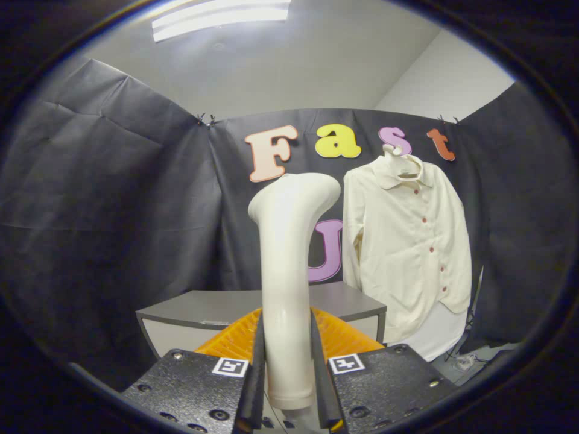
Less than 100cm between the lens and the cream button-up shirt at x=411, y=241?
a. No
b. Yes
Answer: b
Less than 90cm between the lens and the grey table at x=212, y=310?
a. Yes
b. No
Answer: a
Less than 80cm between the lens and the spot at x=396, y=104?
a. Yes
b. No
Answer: b
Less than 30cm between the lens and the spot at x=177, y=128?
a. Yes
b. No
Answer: b
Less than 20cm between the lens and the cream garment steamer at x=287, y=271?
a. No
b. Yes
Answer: b
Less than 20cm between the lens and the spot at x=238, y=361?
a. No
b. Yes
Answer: b
